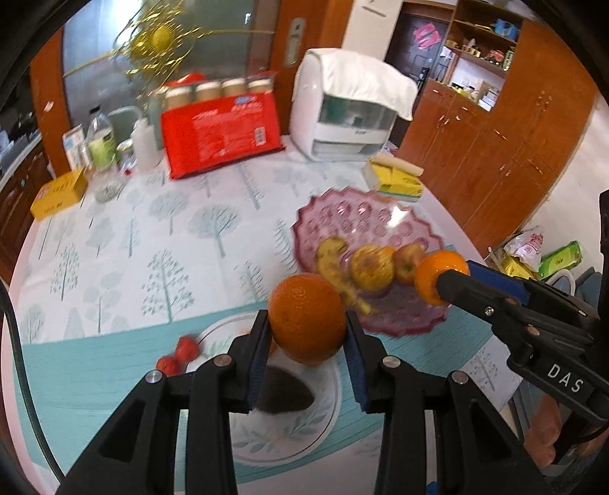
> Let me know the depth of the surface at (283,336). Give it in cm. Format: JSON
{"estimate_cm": 9.7}
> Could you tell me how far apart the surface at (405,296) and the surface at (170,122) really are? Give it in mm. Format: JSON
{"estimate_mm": 546}
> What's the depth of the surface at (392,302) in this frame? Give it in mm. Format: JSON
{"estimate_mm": 345}
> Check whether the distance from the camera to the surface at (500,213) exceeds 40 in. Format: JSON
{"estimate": true}
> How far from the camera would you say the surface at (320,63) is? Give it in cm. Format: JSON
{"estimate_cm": 35.7}
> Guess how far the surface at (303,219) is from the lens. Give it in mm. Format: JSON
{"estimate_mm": 342}
